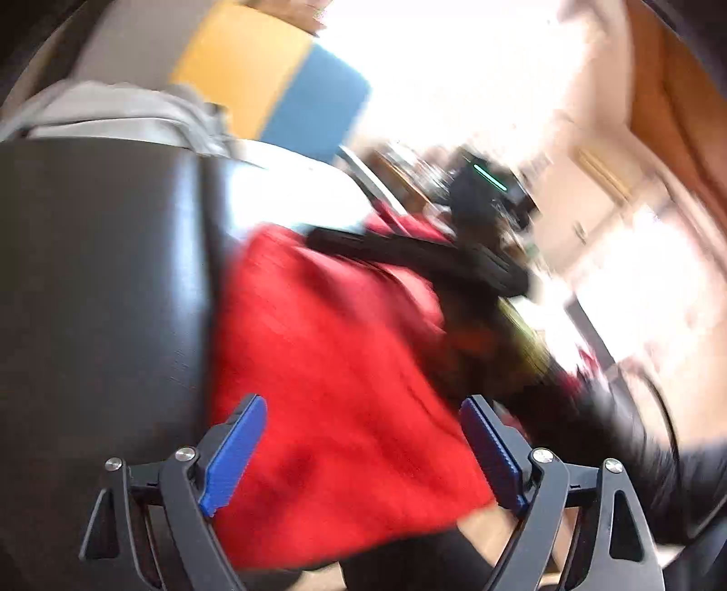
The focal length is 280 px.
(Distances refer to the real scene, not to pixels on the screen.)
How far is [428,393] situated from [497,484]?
0.142m

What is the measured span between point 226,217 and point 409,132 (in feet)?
4.965

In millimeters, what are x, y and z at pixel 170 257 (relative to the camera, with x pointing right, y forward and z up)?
(-177, 210, 55)

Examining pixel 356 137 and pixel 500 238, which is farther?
pixel 356 137

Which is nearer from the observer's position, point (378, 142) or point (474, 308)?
point (474, 308)

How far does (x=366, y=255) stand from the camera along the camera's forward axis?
0.198m

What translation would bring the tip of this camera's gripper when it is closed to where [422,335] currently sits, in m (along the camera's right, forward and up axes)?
(0.055, 0.121, 0.017)

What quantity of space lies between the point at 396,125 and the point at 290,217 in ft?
4.395

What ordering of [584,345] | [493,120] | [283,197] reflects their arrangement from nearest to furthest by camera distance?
[283,197] → [493,120] → [584,345]

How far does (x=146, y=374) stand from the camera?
5.60 inches

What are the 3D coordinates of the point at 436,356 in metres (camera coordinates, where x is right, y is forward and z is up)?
(0.067, 0.243, -0.036)

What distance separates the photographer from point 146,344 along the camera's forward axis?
15.4 centimetres

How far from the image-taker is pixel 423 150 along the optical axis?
5.009 ft

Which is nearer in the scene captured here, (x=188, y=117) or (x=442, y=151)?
(x=188, y=117)

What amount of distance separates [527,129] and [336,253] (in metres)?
1.981

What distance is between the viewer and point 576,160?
1.943m

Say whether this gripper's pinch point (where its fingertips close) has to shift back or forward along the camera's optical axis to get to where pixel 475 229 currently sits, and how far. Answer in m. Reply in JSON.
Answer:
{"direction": "forward", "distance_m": 0.067}

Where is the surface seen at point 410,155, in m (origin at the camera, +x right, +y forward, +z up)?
(0.265, 1.331, 0.880)

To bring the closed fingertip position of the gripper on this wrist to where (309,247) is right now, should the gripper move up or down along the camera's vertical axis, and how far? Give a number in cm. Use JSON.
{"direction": "up", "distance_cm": 9.1}

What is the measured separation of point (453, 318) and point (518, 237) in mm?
2475

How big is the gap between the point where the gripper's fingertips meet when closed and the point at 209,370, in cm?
12.0

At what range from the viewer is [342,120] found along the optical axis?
90.3cm

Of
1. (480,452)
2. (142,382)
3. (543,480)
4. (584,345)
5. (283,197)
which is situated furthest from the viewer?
(584,345)

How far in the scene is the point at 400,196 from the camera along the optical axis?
134.3 cm

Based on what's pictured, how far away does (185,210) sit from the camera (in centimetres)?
25.6

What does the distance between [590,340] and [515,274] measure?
2.790m

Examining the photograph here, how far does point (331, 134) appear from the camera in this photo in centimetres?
92.5
